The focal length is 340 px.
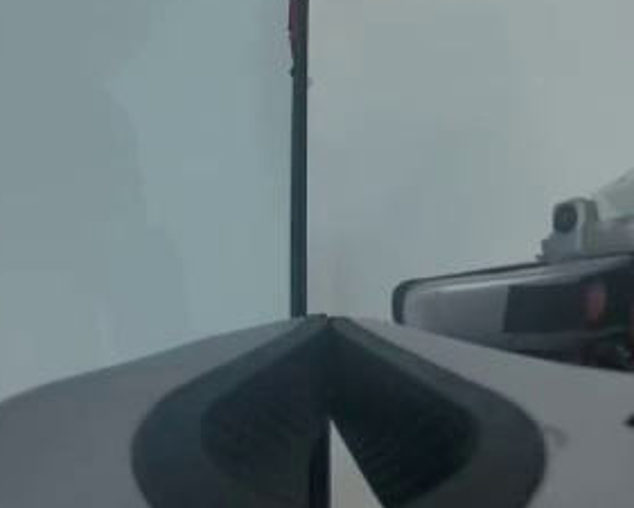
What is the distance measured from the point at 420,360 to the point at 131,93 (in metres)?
0.199

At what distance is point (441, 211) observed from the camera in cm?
77.7

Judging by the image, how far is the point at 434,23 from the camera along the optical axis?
0.760m

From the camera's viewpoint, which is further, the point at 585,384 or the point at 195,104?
the point at 195,104

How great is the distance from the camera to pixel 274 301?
279 mm

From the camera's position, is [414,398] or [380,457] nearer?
[414,398]

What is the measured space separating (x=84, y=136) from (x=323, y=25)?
0.993 meters

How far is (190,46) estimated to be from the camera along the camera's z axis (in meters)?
0.201

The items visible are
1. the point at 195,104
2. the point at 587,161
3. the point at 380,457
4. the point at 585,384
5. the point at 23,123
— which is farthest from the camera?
the point at 587,161

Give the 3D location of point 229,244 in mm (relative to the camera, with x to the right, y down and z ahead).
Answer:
(-62, -5, 243)

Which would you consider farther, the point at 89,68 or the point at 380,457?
the point at 89,68

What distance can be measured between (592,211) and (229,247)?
24.4cm

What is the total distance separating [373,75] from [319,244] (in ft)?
1.648

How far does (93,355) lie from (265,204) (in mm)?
160

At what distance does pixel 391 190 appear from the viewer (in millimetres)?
842

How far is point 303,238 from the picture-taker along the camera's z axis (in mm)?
305

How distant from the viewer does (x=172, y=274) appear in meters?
0.206

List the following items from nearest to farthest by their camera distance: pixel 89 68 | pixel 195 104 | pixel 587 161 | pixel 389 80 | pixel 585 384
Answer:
1. pixel 585 384
2. pixel 89 68
3. pixel 195 104
4. pixel 587 161
5. pixel 389 80

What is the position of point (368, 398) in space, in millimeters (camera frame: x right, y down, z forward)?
(15, 42, 100)

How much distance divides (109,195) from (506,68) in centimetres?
86.8

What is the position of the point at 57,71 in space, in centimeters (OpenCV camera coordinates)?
(-13.7, -8.5, 13.4)

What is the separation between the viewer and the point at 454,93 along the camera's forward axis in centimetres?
74.6

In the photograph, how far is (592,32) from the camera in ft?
1.811
